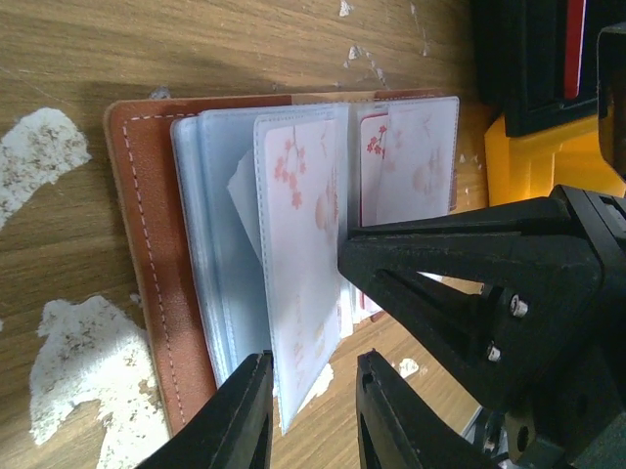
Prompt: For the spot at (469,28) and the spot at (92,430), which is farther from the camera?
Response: spot at (469,28)

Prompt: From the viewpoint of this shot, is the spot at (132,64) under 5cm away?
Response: No

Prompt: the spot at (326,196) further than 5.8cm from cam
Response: Yes

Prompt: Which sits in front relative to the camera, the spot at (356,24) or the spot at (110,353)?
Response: spot at (110,353)

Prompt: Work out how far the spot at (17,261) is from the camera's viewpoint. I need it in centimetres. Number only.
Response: 7.8

